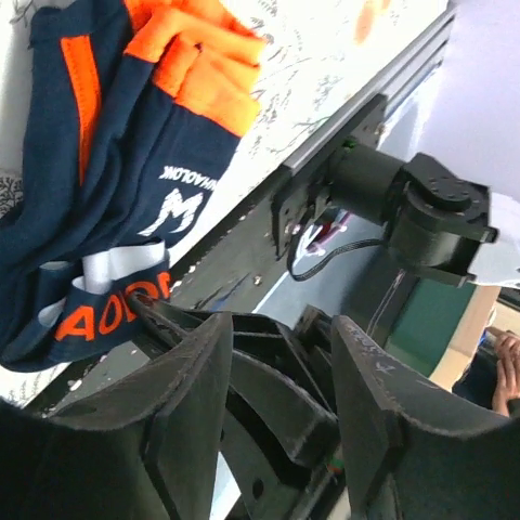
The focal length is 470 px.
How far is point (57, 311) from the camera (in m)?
0.185
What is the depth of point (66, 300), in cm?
18.7
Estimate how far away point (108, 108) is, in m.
0.164
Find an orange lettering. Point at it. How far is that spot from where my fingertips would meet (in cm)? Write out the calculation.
Where the fingertips would meet: at (279, 323), depth ≈ 14.9 cm
Orange lettering: at (106, 327), depth ≈ 20.3 cm
Ahead = object depth - fingertip depth = 20.3 - 14.9 = 5.4 cm
Right of the fingertips ≈ -7.6 cm
Down from the fingertips ≈ 0.9 cm
Straight-line distance = √(ahead² + right² + down²) = √(5.4² + (-7.6)² + 0.9²) = 9.4 cm
